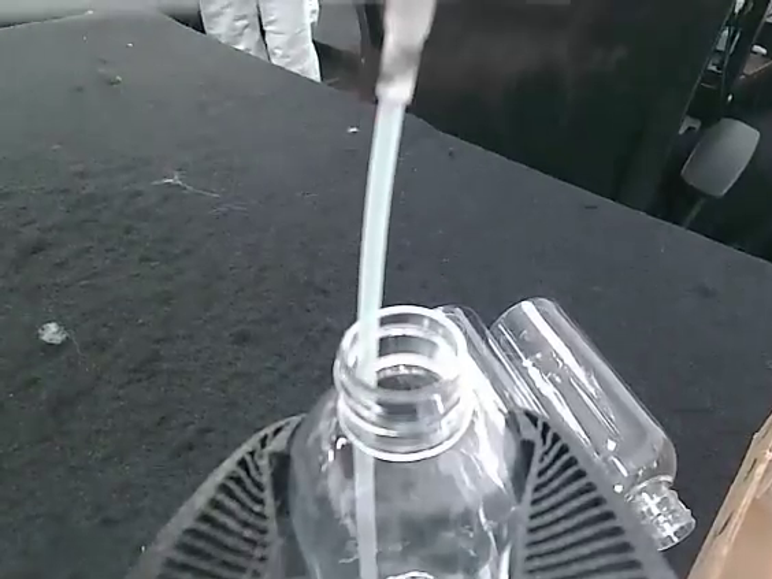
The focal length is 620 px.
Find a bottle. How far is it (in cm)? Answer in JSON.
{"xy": [435, 441], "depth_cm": 10.5}
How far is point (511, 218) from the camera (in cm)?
38.8
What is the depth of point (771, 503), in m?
0.25
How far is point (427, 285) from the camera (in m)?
0.33
